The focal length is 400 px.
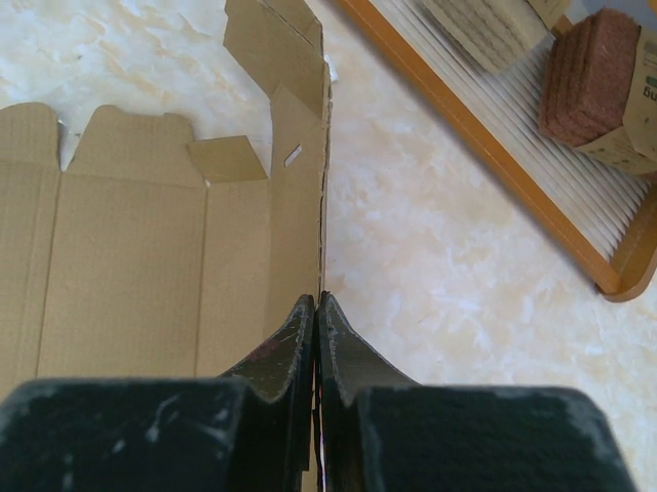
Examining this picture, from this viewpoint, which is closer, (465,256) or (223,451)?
(223,451)

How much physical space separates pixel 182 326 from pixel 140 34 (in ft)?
0.678

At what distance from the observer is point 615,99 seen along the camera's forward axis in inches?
12.87

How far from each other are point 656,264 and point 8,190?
516mm

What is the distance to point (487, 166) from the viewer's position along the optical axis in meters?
0.366

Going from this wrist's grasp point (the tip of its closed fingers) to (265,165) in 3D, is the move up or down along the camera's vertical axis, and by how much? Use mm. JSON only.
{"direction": "up", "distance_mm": 82}

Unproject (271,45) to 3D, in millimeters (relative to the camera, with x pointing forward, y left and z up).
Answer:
(237, 34, 121)

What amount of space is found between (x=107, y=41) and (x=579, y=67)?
36.9 centimetres

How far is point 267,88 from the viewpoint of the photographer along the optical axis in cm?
28.6

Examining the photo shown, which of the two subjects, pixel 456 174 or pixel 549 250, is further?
pixel 549 250

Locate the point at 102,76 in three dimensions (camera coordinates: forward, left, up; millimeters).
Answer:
(270, 153, 117)

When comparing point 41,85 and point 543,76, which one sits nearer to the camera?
point 41,85

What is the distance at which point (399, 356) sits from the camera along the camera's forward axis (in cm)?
31.6

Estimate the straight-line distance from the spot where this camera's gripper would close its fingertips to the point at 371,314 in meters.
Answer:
0.170

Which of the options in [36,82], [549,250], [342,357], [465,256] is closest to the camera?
[342,357]

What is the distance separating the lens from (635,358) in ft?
1.313

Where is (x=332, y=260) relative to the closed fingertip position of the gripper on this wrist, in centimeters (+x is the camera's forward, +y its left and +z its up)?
(15.9, -0.7, 1.1)

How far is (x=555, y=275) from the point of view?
37.9cm

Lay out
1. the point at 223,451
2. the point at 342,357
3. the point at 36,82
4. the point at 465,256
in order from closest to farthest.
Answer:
the point at 223,451, the point at 342,357, the point at 36,82, the point at 465,256

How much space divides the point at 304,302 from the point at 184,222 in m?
0.170

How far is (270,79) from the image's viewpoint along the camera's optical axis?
268mm

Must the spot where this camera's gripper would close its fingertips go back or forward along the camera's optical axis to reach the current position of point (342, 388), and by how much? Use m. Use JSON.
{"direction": "back", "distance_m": 0.080}

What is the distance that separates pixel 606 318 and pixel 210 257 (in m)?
0.379

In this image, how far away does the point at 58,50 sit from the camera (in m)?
0.263

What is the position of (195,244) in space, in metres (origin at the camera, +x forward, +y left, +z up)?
(0.272, 0.090, 0.003)

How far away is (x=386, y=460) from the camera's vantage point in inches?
1.20

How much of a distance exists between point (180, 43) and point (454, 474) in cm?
33.0
